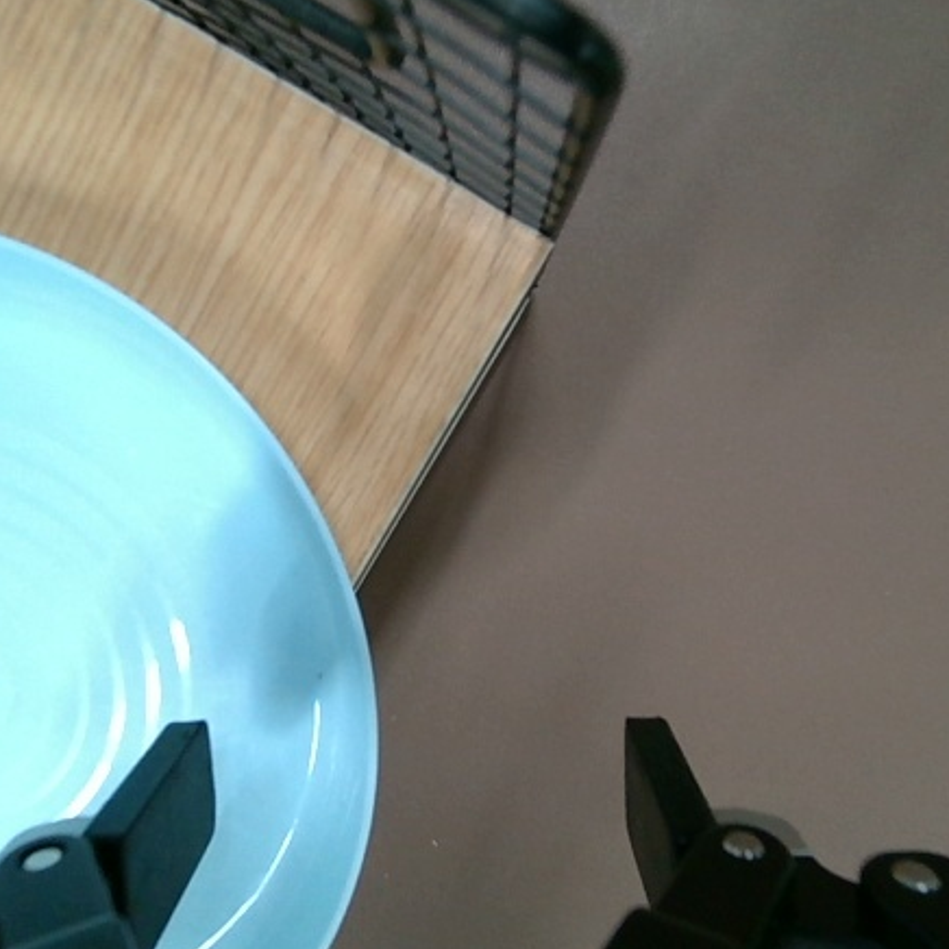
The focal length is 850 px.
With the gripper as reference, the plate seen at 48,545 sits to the left.
